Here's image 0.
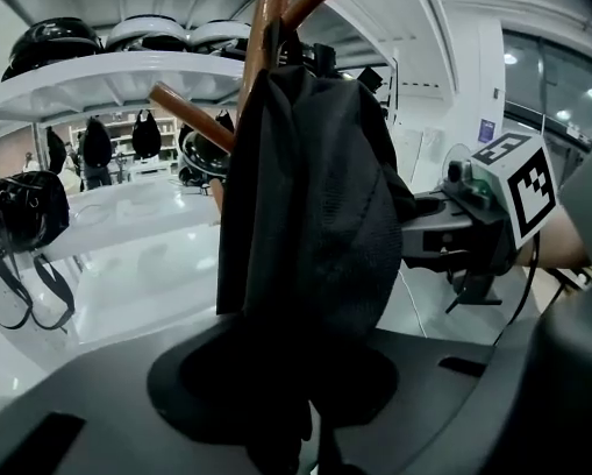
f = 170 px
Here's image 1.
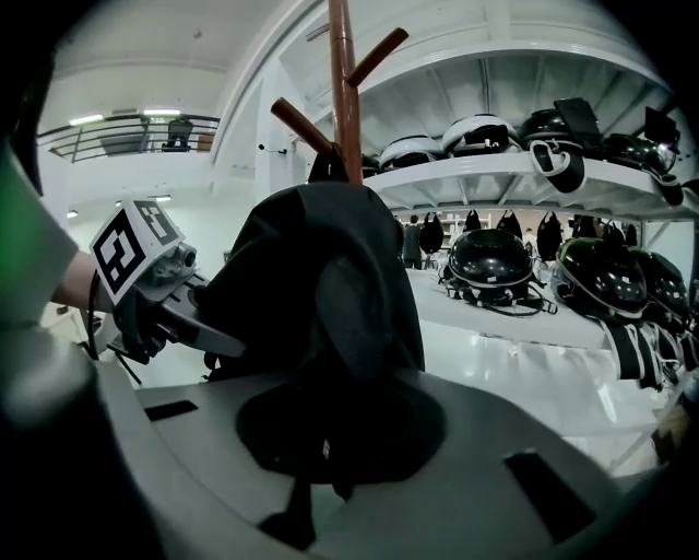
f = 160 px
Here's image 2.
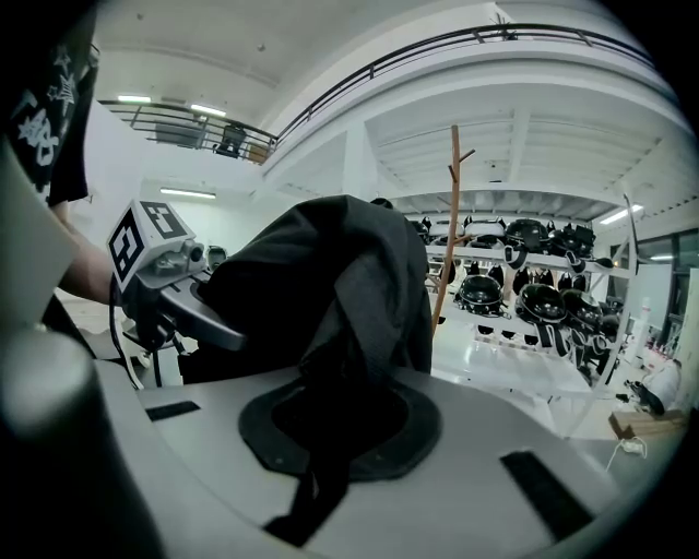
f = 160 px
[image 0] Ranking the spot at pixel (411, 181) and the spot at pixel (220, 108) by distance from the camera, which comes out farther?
the spot at pixel (411, 181)
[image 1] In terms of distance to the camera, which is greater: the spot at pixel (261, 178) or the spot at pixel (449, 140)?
the spot at pixel (261, 178)
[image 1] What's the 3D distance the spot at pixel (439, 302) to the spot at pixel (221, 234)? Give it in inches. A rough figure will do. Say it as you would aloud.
one hundred eighty-two inches
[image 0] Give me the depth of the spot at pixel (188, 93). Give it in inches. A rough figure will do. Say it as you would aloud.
twenty-two inches
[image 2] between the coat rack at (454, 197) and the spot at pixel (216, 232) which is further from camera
the spot at pixel (216, 232)
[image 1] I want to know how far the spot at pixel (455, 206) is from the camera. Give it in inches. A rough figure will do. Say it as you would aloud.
thirty-three inches
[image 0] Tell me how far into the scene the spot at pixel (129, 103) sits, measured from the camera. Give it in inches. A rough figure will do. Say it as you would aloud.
nineteen inches
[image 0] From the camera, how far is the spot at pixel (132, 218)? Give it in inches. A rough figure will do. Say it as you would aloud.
fourteen inches
